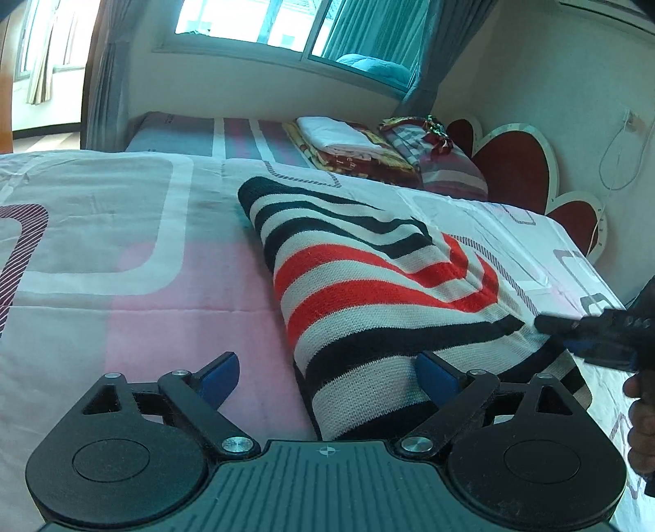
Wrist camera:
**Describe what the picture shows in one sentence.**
A black gripper is in front of a bed with a striped knitted fabric on it, with folded bedding, a window and curtains in the background.

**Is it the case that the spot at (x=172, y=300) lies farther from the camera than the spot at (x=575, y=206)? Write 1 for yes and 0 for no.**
0

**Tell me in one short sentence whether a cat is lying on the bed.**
No, there is no cat on the bed.

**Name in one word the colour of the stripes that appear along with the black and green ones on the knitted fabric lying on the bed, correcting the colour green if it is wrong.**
Red

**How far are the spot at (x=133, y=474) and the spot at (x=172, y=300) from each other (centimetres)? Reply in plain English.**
Around 14.8 cm.

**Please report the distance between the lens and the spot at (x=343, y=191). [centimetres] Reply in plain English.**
I'd estimate 39.5 cm.

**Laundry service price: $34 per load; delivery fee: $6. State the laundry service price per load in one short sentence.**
The laundry service costs $34 per load.

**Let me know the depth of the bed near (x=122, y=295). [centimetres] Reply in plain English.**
Roughly 16.6 cm from the viewpoint.

